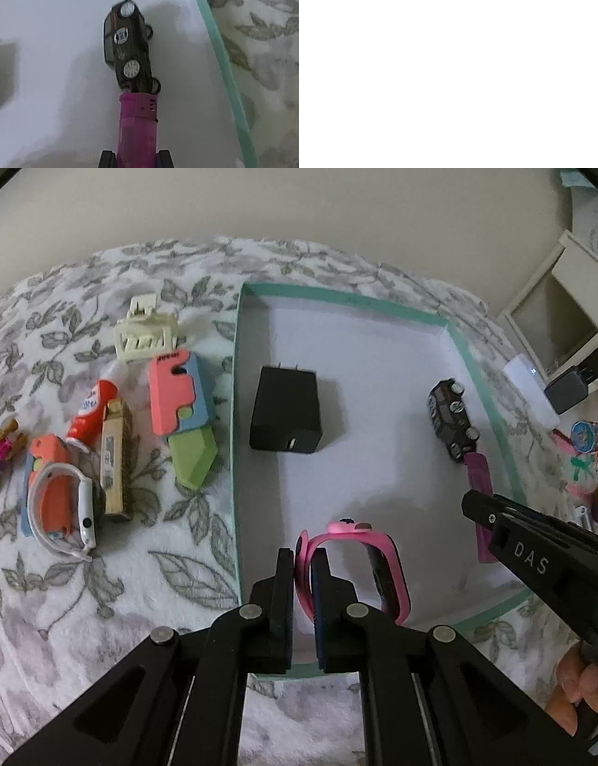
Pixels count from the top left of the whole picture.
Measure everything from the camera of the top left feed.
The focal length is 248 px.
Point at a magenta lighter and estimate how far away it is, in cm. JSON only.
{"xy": [135, 144], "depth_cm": 12.0}
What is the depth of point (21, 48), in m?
0.190
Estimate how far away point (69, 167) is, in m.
0.156
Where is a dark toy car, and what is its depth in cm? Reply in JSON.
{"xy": [128, 47], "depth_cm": 14.7}
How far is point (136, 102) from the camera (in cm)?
12.7
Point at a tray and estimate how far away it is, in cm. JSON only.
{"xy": [221, 53], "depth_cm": 15.1}
